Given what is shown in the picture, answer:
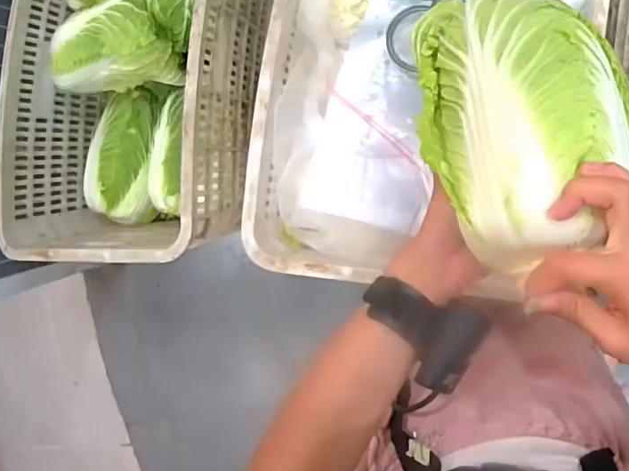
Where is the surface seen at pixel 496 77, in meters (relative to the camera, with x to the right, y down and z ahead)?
(0.108, -0.102, 0.323)

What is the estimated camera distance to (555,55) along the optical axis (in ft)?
0.983

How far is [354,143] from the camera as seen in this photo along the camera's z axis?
715 millimetres

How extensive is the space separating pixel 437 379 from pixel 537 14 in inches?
10.56

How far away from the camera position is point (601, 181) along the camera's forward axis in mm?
269

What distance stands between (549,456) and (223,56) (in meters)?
0.725

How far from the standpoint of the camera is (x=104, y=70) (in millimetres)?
890

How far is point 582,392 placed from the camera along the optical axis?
47.2 cm

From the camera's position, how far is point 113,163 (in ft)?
3.293

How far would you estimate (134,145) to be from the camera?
1.010 meters

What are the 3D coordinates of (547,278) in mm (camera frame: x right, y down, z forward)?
(131, 23, 289)

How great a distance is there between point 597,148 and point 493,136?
0.210ft

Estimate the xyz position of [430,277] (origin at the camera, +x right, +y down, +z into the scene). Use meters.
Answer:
(0.090, 0.033, 0.419)

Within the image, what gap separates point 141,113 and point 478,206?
85.4 centimetres

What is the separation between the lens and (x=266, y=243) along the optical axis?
2.405 feet

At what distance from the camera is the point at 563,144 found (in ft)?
0.946
